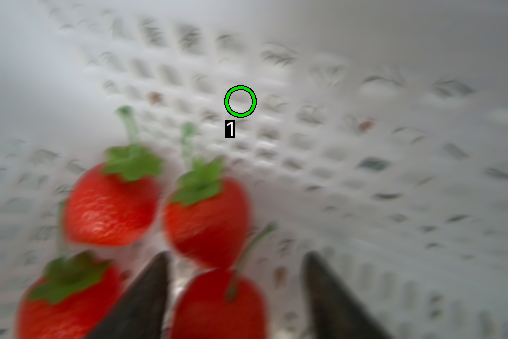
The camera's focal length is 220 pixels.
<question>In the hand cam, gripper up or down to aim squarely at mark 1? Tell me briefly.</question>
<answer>Should be up.</answer>
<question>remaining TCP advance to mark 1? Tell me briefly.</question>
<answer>Around 1.1 cm to go.</answer>
